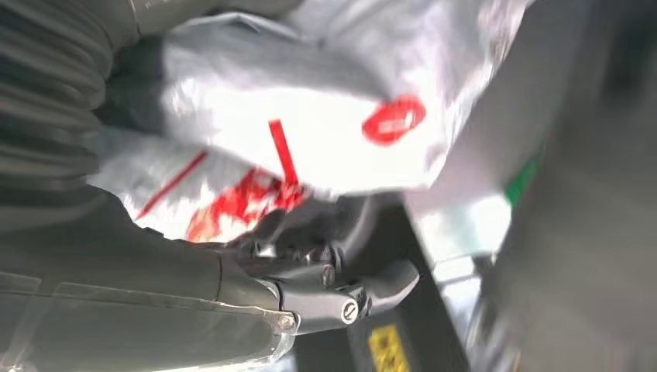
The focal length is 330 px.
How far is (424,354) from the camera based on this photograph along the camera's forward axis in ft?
0.914

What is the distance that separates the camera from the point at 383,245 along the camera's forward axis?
0.333m

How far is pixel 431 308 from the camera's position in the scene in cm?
29.7

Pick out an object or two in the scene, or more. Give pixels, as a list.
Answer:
- package [310,109]
